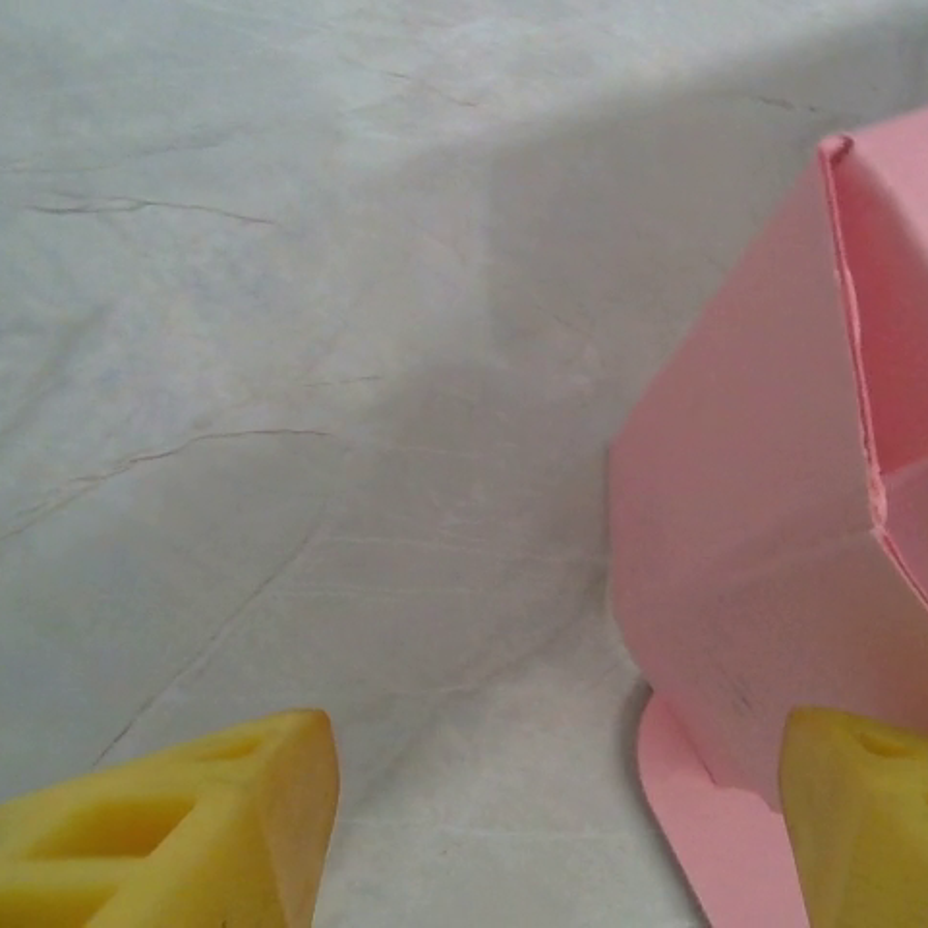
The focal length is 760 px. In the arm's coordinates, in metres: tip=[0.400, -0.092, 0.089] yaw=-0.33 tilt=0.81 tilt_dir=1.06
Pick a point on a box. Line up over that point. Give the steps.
Box: pixel (776, 580)
Where the gripper would land: (493, 744)
Gap right in the picture ≈ 0.027 m
Gap up in the picture ≈ 0.020 m
Picture right, in the arm's axes = (cos(yaw), sin(yaw)) = (cos(-0.33), sin(-0.33)) = (0.946, -0.324)
Picture up, in the arm's axes = (-sin(yaw), cos(yaw)) = (0.324, 0.946)
Move = gap right × picture right + gap up × picture up = 0.027 × (0.946, -0.324) + 0.020 × (0.324, 0.946) = (0.032, 0.010) m
Target = tip + move = (0.400, -0.092) + (0.032, 0.010) = (0.432, -0.082) m
Length of the move = √(0.032² + 0.010²) = 0.034 m
Lined up before the move (within 0.02 m)? 0.034 ≥ 0.02, so no
